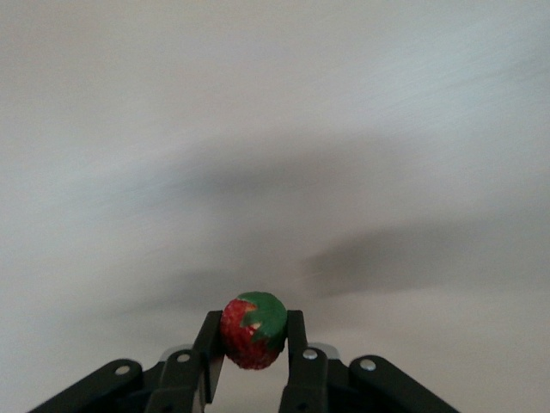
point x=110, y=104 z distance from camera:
0.20 m.
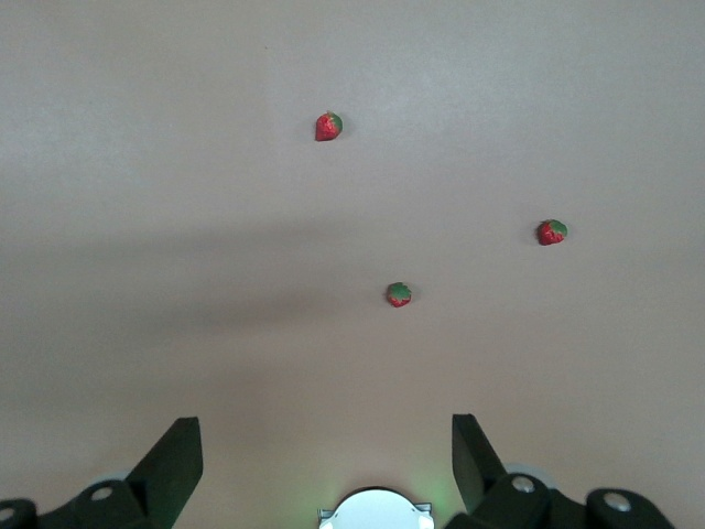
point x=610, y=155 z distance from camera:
0.56 m.
